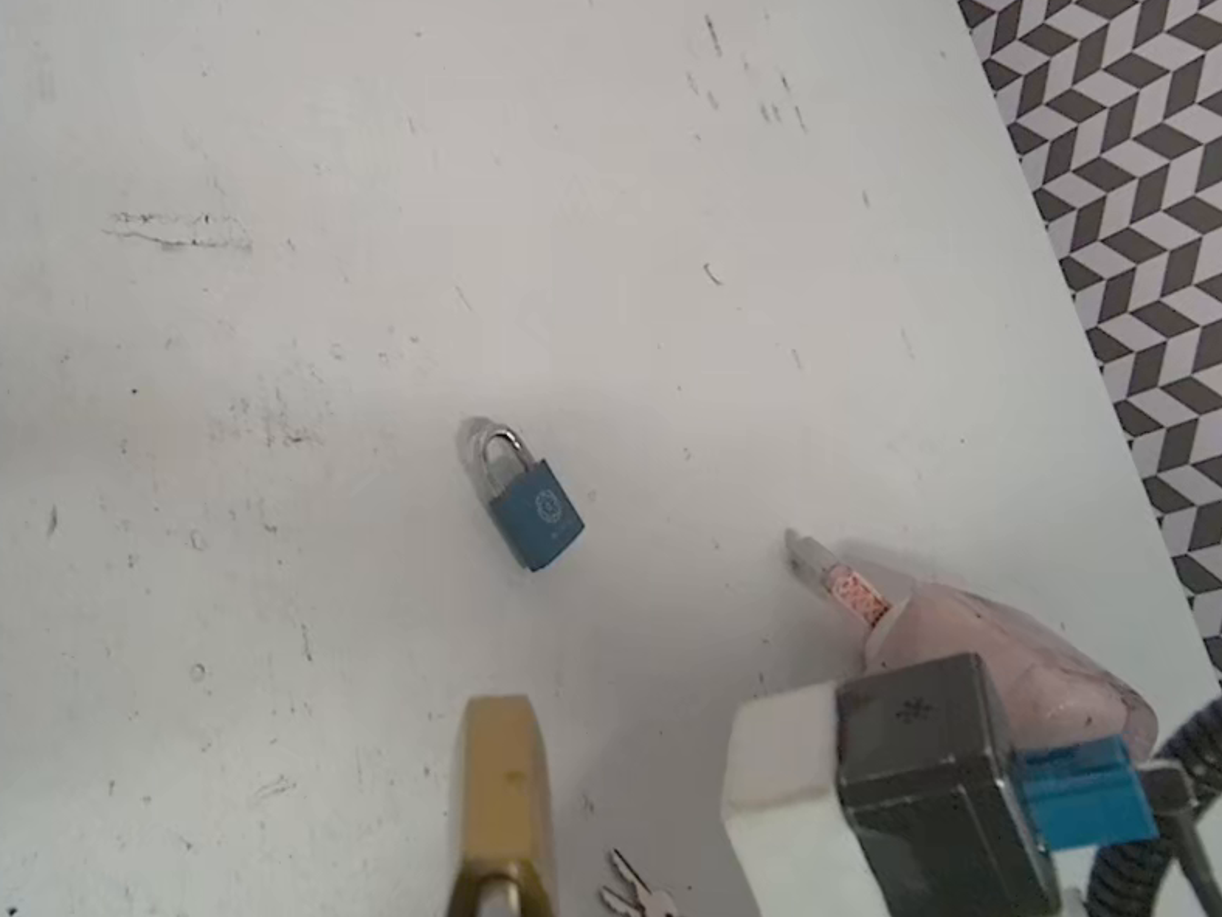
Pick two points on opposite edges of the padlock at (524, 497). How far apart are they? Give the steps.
Actual size: about 4.3 cm
Endpoints: (486, 430), (558, 555)
Size in pixels = sqrt((558 - 486)^2 + (555 - 430)^2) = 144 px
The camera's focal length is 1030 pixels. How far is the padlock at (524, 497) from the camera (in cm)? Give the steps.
Distance = focal length * actual size / size in pixels = 1030 * 4.3 / 144 = 30.8 cm
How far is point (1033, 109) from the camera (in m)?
0.734
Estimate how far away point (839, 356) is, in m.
0.468
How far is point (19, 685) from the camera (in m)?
0.222
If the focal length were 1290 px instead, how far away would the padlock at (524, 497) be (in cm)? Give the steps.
Distance = focal length * actual size / size in pixels = 1290 * 4.3 / 144 = 38.5 cm
